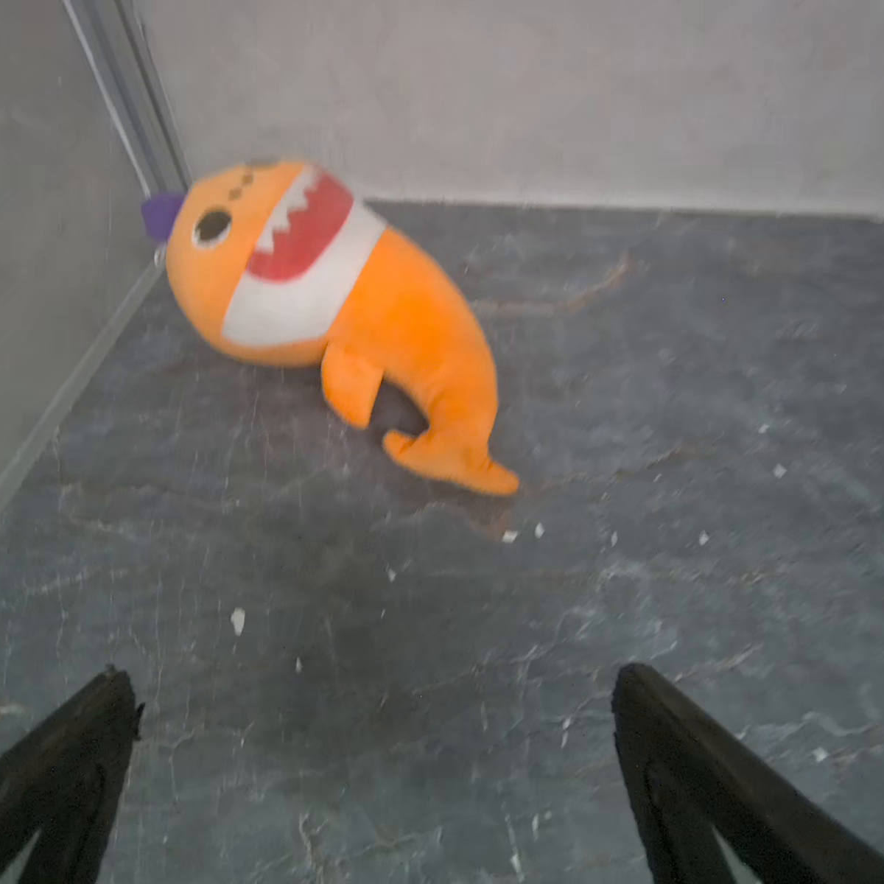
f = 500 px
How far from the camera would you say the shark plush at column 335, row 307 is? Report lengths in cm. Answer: 25.2 centimeters.
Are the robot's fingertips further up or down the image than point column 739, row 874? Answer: Up.
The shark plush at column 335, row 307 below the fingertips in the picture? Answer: No.
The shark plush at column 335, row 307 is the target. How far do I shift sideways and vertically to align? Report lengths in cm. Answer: 1.9 centimeters left; 2.3 centimeters up.
